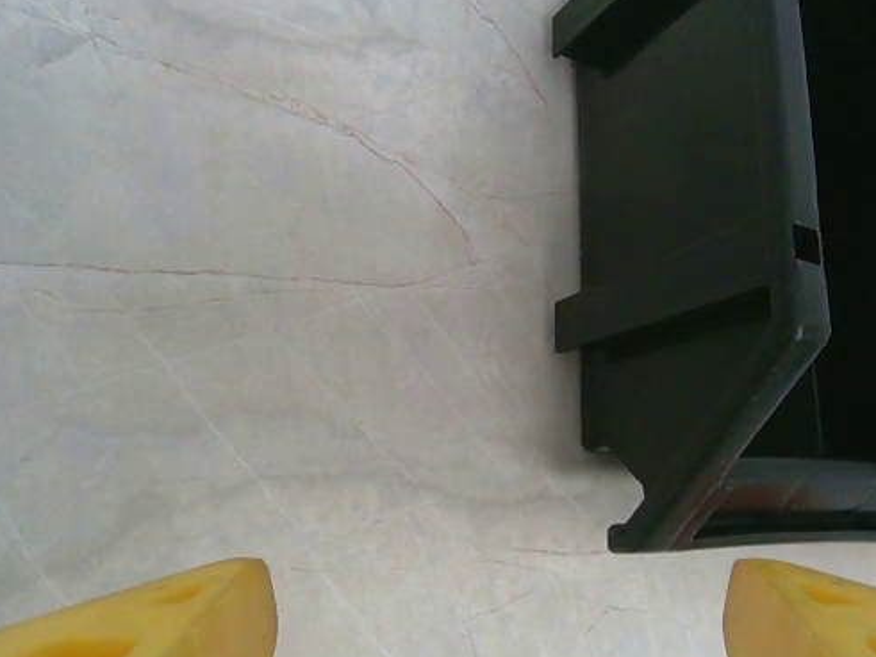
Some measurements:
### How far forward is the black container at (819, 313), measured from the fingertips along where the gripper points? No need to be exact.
Approx. 2 inches.

